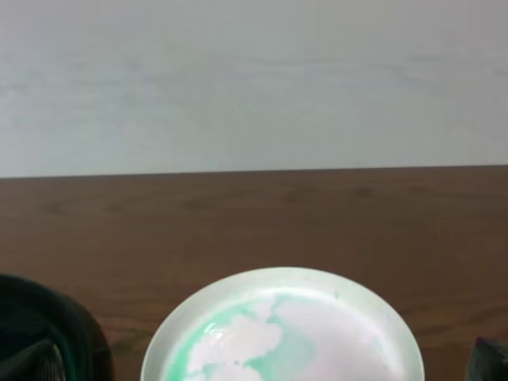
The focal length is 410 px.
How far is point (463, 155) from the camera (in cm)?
59.1
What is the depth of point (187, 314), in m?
0.323
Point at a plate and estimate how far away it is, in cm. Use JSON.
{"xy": [291, 366], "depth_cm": 29.1}
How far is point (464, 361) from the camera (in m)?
0.297
